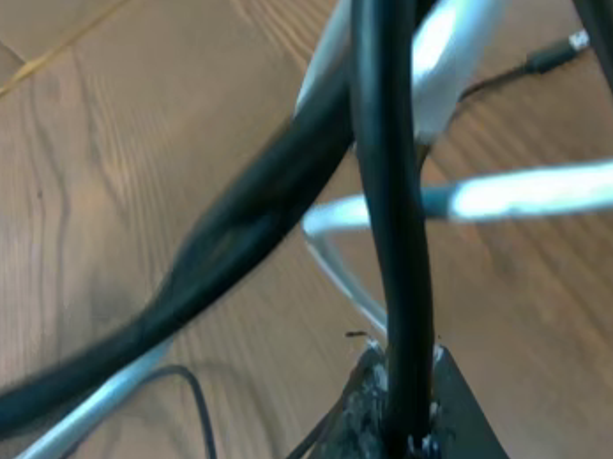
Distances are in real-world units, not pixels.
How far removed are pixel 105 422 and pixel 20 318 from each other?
0.157 metres

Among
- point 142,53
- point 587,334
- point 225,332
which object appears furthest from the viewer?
point 142,53

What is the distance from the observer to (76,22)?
0.787m

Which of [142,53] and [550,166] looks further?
[142,53]

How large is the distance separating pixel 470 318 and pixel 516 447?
63 mm

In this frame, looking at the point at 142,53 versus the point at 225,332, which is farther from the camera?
the point at 142,53

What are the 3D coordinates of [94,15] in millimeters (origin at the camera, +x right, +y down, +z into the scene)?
(-277, -285, 788)

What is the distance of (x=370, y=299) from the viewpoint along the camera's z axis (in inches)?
11.85

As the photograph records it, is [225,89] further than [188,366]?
Yes

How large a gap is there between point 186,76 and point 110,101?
4.05 inches

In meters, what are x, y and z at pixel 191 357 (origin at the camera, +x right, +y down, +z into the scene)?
(-0.066, 0.075, 0.361)

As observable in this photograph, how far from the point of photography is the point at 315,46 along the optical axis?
19.08 inches

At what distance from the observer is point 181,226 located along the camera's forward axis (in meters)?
0.439

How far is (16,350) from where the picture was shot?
1.510 feet

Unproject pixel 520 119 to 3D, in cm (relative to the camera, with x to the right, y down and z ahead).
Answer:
(12.7, -6.5, 32.3)

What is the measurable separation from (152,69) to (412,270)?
23.76 inches

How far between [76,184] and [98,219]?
0.250 feet

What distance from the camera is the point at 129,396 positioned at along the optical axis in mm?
371

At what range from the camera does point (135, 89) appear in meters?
0.613

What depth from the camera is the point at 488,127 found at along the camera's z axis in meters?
0.332

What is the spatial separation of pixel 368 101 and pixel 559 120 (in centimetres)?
28.9

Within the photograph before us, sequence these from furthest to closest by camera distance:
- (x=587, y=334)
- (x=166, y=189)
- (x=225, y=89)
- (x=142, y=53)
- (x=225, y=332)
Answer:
(x=142, y=53) > (x=225, y=89) > (x=166, y=189) > (x=225, y=332) > (x=587, y=334)

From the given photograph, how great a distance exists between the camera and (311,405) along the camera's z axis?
0.977ft
